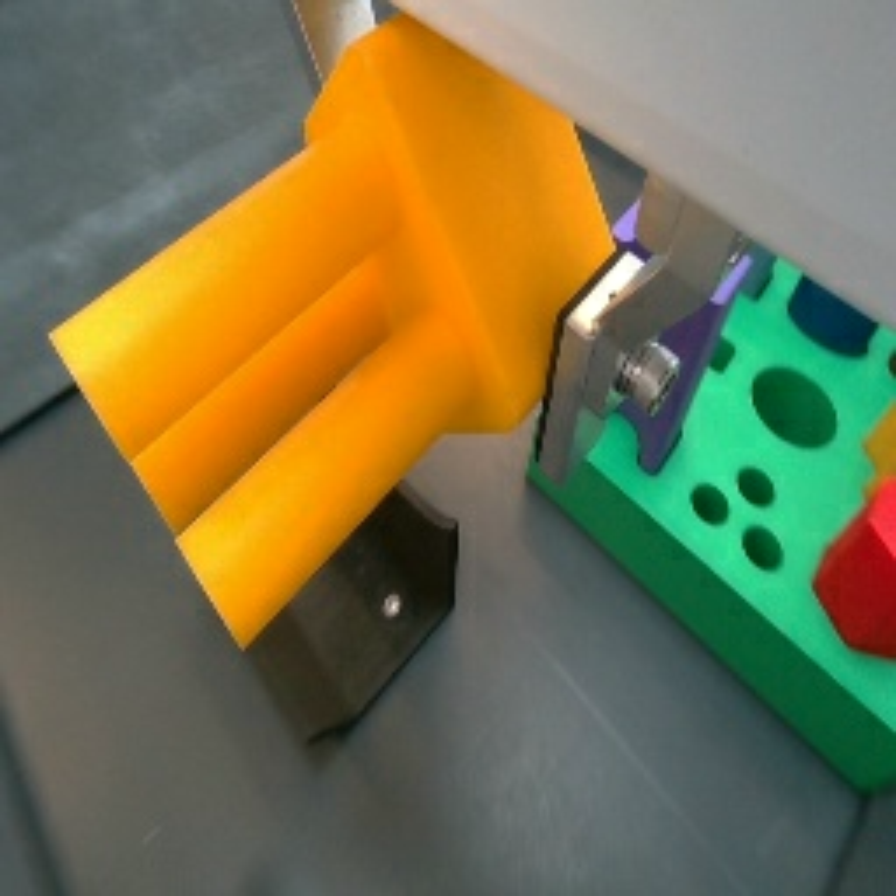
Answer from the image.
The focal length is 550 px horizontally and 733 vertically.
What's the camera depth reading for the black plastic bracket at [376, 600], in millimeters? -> Approx. 331 millimeters
